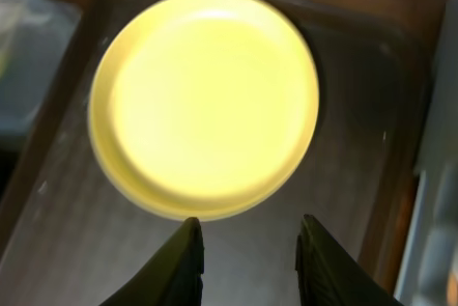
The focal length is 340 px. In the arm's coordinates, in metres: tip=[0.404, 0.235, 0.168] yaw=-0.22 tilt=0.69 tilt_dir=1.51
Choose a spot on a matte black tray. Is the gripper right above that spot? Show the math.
Matte black tray: at (84, 238)
Spot straight below the gripper: (273, 221)
Offset right in the image ≈ -0.156 m
Offset up in the image ≈ -0.016 m
Image right, in the arm's axes = (cos(yaw), sin(yaw)) = (cos(-0.22), sin(-0.22)) = (0.976, -0.218)
Image up, in the arm's axes = (-sin(yaw), cos(yaw)) = (0.218, 0.976)
Move = offset right × image right + offset up × image up = -0.156 × (0.976, -0.218) + (-0.016) × (0.218, 0.976) = (-0.156, 0.018) m
New position = tip + move = (0.404, 0.235) + (-0.156, 0.018) = (0.248, 0.253) m
Length of the move = √((-0.156)² + 0.018²) = 0.157 m
Lined up (within 0.02 m)? 0.157 ≥ 0.02, so no
